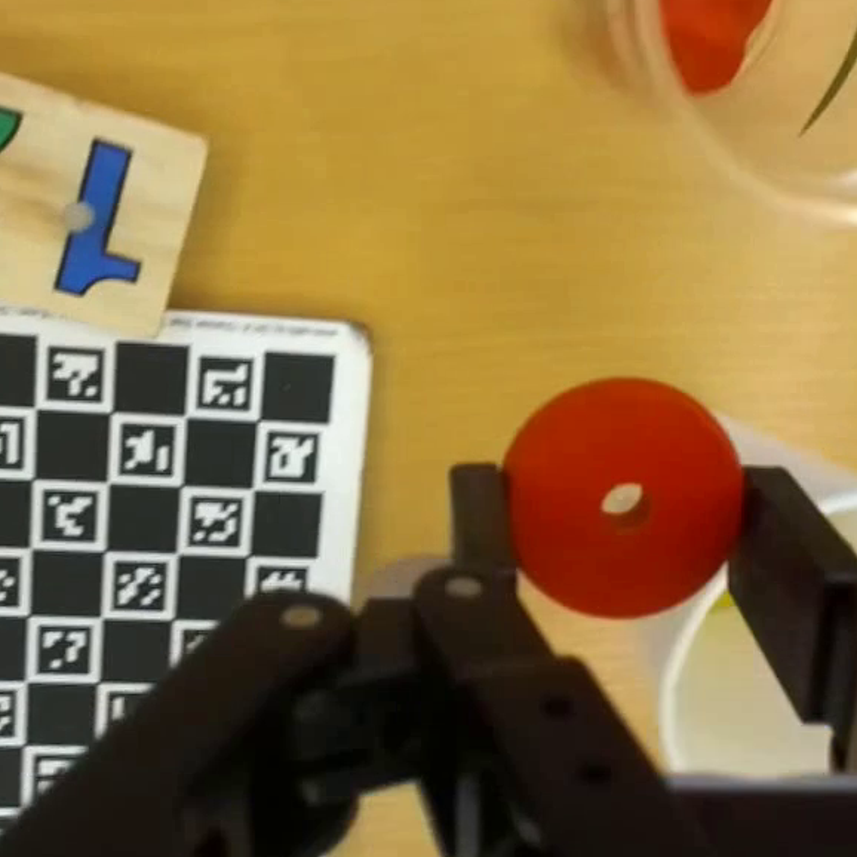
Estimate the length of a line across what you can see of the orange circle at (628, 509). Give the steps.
True size ≈ 3.6 cm
Opposite edges: (615, 379), (639, 618)
Apparent size = √((639 − 615)² + (618 − 379)²) = 240 px
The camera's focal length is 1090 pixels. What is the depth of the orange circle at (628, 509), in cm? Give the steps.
Depth = focal length × true size / apparent size = 1090 × 3.6 / 240 = 16.4 cm
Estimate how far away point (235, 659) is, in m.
0.111
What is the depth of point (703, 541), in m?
0.158
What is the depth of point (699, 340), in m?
0.324
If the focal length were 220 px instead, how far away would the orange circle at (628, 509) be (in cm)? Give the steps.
Depth = focal length × true size / apparent size = 220 × 3.6 / 240 = 3.3 cm
